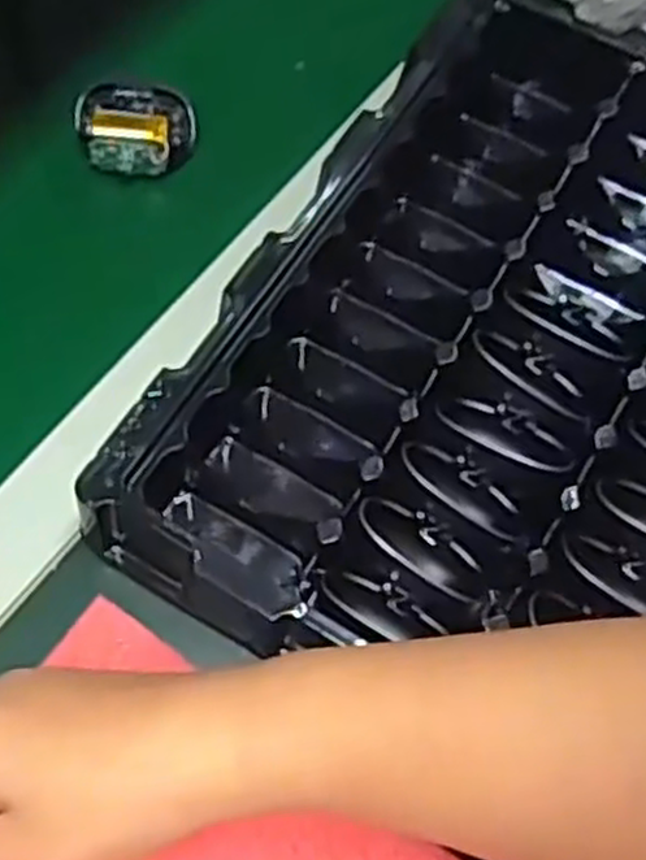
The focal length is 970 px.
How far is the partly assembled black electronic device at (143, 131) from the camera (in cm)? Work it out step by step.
Endpoints: (75, 130), (197, 130)
True size ≈ 5.9 cm
Size in pixels = 197 - 75 = 122 px
Depth = focal length × true size / size in pixels = 970 × 5.9 / 122 = 46.9 cm
